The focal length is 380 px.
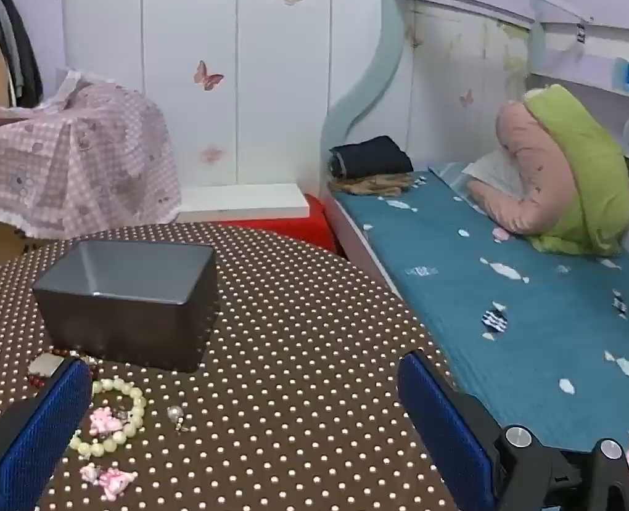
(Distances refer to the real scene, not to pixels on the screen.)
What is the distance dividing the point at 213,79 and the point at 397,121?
0.85 meters

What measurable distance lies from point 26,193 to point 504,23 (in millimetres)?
2164

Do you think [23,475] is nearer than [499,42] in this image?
Yes

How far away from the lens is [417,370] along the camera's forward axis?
100 mm

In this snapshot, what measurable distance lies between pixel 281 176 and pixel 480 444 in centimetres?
170.9

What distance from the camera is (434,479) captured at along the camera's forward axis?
21.1cm

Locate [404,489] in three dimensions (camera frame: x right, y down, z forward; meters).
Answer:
(0.064, 0.145, 0.205)

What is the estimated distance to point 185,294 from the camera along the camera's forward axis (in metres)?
0.26

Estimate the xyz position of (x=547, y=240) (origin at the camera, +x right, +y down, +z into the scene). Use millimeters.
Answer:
(853, -54, 1194)

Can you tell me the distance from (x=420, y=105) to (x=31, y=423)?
186.2cm

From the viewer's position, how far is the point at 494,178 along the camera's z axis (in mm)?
1397

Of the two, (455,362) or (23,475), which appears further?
(455,362)

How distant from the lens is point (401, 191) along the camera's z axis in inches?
61.33

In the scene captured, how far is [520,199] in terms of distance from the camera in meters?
1.27

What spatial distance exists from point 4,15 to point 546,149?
206.9cm

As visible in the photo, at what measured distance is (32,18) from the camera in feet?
3.38

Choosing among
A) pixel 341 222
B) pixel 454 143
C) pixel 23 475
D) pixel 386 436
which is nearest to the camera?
pixel 23 475

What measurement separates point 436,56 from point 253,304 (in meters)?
1.68

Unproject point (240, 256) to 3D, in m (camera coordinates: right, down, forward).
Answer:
(-0.090, 0.001, 0.457)

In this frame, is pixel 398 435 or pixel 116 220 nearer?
pixel 398 435

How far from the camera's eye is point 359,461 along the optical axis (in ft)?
0.73

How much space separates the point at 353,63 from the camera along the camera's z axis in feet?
5.03

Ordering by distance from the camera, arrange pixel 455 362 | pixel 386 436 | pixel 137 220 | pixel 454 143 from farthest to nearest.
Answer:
pixel 454 143
pixel 137 220
pixel 455 362
pixel 386 436
